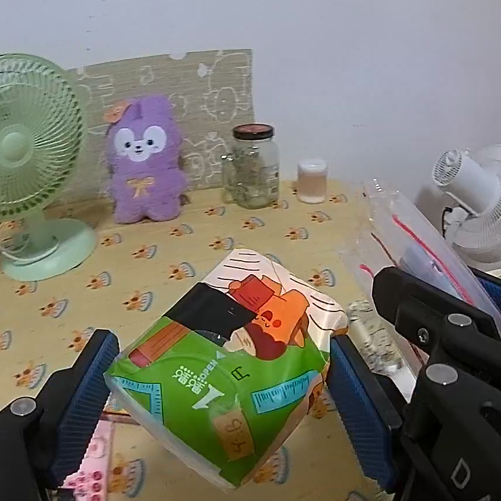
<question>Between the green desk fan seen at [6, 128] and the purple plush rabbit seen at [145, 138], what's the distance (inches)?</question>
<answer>10.7 in.</answer>
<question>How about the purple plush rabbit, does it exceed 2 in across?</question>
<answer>Yes.</answer>
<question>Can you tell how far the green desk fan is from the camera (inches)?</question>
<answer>13.8 in.</answer>
